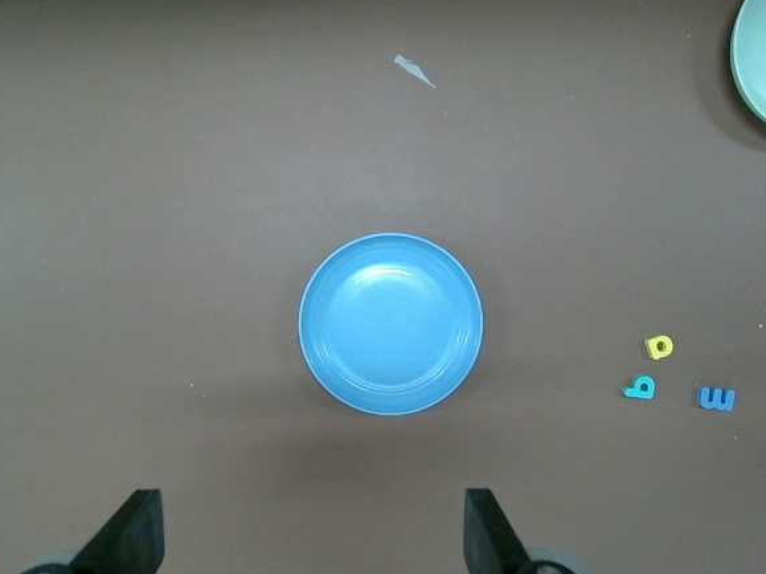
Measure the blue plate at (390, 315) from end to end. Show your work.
Real span ≈ 19.7 cm
Opposite edges: (326, 388), (455, 259)
Span in the image = √((455 - 326)² + (388 - 259)²) = 182 px
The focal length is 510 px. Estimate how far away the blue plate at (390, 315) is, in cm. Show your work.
Distance = focal length × real span / span in the image = 510 × 19.7 / 182 = 55.2 cm
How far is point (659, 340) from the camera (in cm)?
56.4
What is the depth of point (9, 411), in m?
0.599
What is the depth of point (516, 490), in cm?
58.4
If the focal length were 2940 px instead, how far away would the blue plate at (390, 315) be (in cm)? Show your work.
Distance = focal length × real span / span in the image = 2940 × 19.7 / 182 = 318.2 cm
